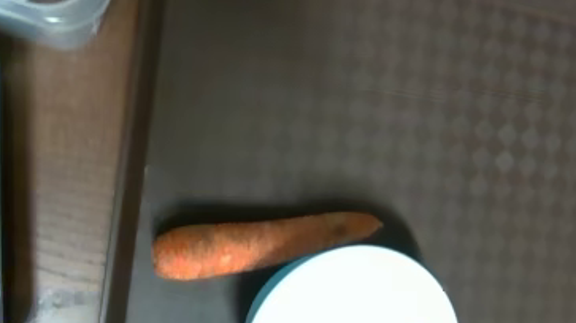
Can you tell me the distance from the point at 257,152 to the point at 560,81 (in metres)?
0.22

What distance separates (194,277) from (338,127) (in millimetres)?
122

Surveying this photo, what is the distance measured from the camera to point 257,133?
11.61 inches

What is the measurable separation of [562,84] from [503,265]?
12.8 cm

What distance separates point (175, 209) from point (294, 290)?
84 mm

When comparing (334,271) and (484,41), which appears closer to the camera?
(334,271)

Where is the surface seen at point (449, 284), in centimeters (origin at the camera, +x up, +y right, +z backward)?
(-7.8, 10.1, -33.4)

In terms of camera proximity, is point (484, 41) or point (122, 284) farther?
point (484, 41)

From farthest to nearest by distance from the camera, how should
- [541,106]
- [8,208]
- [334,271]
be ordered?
[541,106], [334,271], [8,208]

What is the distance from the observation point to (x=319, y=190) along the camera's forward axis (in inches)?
12.06

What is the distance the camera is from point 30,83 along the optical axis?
0.852 ft

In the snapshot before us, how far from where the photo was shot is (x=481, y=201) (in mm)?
341

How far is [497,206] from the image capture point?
0.34 m

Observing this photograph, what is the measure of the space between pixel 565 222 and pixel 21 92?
1.147 feet

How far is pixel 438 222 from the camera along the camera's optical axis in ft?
1.09

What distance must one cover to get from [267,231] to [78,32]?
0.14 meters

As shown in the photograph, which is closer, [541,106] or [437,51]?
[437,51]

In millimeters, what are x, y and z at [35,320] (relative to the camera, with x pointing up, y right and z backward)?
(-84, -133, -259)

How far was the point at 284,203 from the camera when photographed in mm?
300

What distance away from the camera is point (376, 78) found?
12.56 inches

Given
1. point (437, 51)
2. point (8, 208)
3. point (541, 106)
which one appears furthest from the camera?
point (541, 106)

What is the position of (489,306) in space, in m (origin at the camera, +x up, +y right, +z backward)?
(-0.094, 0.129, -0.343)

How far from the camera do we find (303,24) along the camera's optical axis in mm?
305
